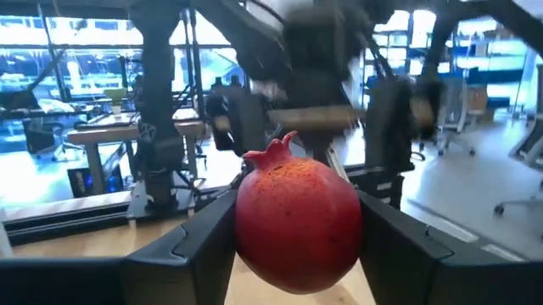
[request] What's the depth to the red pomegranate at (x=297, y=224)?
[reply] Close to 0.082 meters.
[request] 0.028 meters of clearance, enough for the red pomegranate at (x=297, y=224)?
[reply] no
